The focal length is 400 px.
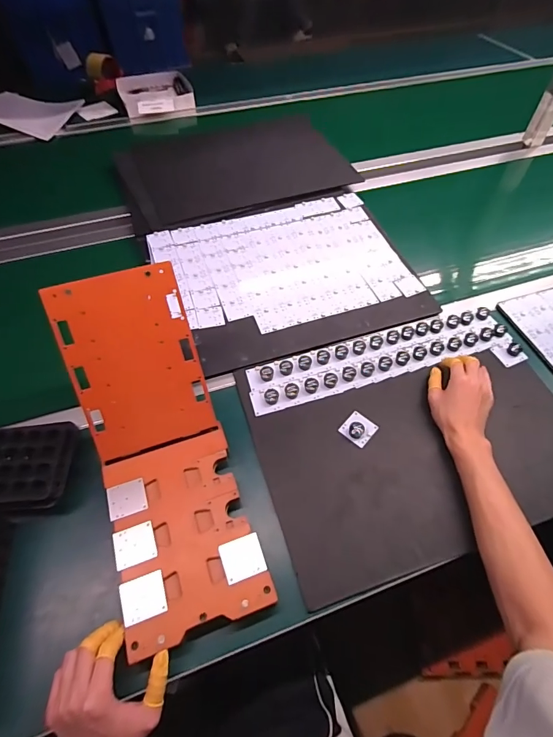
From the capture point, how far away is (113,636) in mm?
430

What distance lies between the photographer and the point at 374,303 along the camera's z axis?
754mm

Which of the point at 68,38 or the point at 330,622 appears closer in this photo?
the point at 330,622

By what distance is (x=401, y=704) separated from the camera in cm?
79.2

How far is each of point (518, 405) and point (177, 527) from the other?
22.06 inches

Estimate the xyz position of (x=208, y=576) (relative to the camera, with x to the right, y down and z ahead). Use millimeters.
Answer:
(-79, 243, 469)

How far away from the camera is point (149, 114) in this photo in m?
1.134

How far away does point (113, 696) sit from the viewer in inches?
15.62

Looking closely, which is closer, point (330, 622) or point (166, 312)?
point (166, 312)

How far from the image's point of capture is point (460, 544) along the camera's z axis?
52.1 cm

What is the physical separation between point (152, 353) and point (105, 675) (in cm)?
35.0

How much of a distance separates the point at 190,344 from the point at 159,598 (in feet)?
0.998

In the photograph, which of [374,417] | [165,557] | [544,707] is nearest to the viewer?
[544,707]

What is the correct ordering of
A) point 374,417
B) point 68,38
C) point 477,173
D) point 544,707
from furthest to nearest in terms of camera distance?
point 68,38, point 477,173, point 374,417, point 544,707

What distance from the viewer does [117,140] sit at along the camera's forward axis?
115.7cm

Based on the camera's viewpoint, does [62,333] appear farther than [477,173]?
No

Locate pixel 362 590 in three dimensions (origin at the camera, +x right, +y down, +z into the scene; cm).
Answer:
(10.3, 26.8, 48.6)

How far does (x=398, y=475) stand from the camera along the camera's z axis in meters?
0.569

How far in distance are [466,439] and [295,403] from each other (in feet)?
0.825

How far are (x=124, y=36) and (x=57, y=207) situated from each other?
4.256ft

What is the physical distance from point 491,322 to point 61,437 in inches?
28.59

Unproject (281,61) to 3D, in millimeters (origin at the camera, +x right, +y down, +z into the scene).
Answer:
(21, -1369, 1792)

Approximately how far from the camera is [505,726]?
34.3cm
